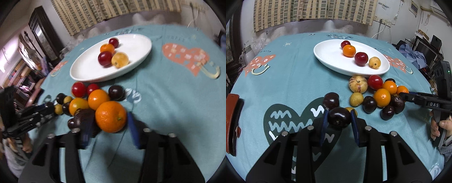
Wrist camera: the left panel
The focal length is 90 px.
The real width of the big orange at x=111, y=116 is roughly 4.1 cm.
